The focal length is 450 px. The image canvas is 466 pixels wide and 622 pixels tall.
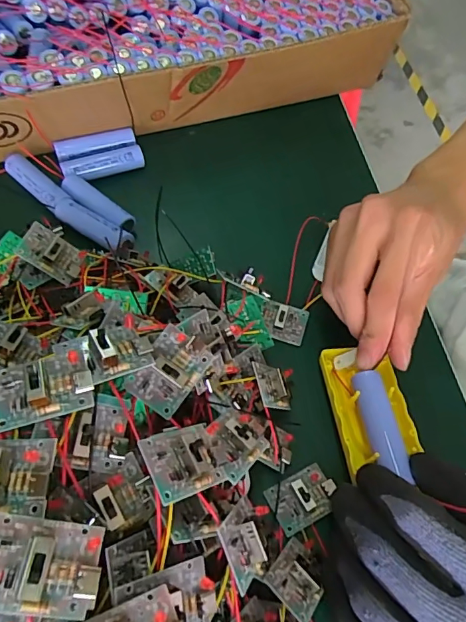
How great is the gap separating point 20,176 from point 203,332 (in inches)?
8.70

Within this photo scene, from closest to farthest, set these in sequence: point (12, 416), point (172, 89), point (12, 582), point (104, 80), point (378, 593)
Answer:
point (12, 582)
point (12, 416)
point (378, 593)
point (104, 80)
point (172, 89)

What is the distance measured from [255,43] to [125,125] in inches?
4.98

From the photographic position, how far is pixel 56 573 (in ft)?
0.456

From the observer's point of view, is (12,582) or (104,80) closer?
(12,582)

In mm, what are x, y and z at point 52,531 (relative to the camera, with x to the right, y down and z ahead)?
(-57, 70, 144)

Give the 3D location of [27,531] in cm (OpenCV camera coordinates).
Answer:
(-6.4, 6.9, 14.1)

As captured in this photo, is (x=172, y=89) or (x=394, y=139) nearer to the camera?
(x=172, y=89)

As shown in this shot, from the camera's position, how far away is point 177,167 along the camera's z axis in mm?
398

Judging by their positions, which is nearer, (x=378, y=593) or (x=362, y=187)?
(x=378, y=593)

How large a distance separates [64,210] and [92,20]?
0.654ft

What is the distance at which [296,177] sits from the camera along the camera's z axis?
17.35 inches

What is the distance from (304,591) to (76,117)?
34.9cm

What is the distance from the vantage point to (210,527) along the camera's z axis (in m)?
0.177

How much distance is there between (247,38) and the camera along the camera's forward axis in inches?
14.66

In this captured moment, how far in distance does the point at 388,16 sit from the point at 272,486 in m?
0.415

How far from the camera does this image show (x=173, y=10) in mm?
396

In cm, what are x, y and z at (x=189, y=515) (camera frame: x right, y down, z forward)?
(-1.7, 8.0, 17.8)

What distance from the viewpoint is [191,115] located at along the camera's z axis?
0.403m

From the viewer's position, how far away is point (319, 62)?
1.320 ft

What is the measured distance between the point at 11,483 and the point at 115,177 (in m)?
0.277

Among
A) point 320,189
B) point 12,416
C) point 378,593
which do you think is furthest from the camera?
point 320,189

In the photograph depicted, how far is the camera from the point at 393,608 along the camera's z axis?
184 millimetres
